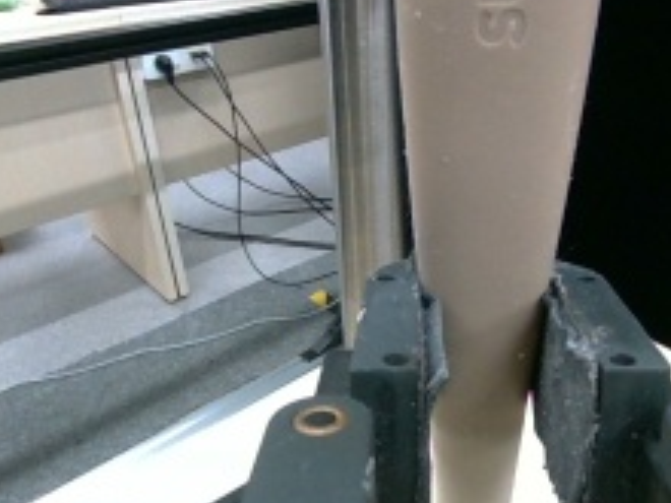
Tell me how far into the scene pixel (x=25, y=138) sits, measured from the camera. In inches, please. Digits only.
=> 56.7
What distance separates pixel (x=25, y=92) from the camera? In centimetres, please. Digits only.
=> 140.6
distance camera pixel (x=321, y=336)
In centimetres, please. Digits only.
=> 164.8
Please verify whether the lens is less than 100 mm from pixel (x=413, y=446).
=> yes
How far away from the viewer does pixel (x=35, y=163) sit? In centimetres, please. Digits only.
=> 146.9
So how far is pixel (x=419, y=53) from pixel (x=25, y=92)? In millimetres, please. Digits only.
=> 1495
